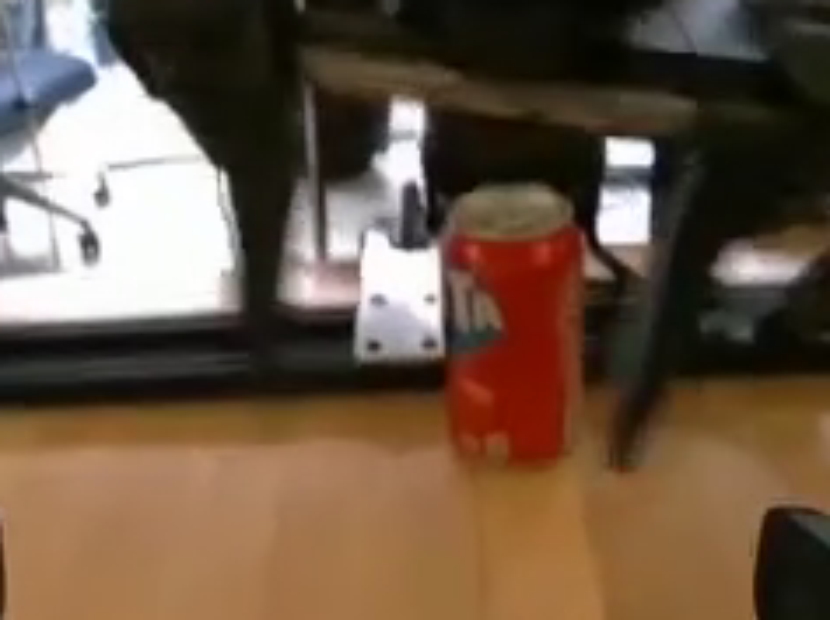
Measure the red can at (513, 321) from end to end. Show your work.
True size ≈ 12.8 cm
Edges: (513, 187), (513, 460)
Apparent size = 460 - 187 = 273 px
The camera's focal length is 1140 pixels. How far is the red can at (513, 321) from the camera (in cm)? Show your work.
Depth = focal length × true size / apparent size = 1140 × 12.8 / 273 = 53.5 cm
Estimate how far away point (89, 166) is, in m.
3.44
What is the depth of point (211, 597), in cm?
48.9
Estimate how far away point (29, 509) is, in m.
0.56
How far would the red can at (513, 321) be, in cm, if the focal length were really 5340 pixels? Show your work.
Depth = focal length × true size / apparent size = 5340 × 12.8 / 273 = 250.4 cm
